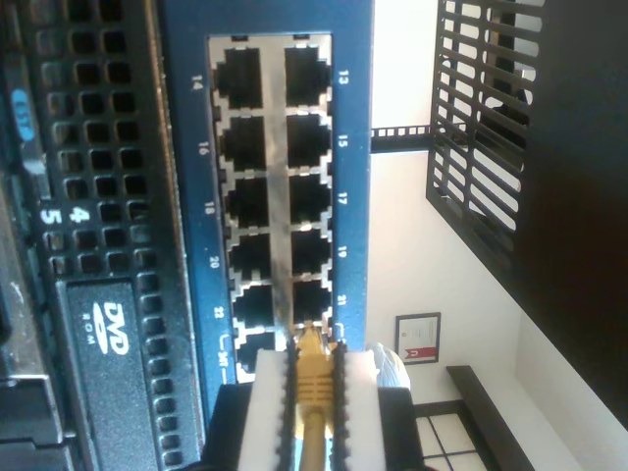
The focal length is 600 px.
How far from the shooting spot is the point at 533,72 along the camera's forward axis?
386 millimetres

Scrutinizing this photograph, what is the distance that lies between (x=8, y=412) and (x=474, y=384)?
16.989ft

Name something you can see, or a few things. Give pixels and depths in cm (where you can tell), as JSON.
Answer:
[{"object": "cable", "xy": [312, 377]}, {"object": "blue switch", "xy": [187, 147], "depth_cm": 13.0}]

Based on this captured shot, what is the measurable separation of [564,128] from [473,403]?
4.851 meters

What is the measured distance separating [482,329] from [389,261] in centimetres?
105.4

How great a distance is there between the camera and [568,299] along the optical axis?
34.9cm

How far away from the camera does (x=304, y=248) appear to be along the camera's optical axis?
147 mm

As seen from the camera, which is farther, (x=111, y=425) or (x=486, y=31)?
(x=486, y=31)

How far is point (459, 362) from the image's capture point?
15.987 ft

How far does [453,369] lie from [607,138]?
16.272 feet

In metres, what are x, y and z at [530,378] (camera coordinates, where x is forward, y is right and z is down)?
(4.765, 1.655, 1.144)

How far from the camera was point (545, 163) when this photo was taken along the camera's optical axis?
36.5 cm

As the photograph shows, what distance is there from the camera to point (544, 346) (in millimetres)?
4466

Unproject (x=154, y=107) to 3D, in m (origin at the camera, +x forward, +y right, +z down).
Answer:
(0.117, -0.032, -0.025)

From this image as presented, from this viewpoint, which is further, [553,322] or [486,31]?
[486,31]

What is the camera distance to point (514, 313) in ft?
15.315

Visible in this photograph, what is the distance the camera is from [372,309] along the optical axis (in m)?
4.489

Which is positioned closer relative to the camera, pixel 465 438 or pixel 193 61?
pixel 193 61
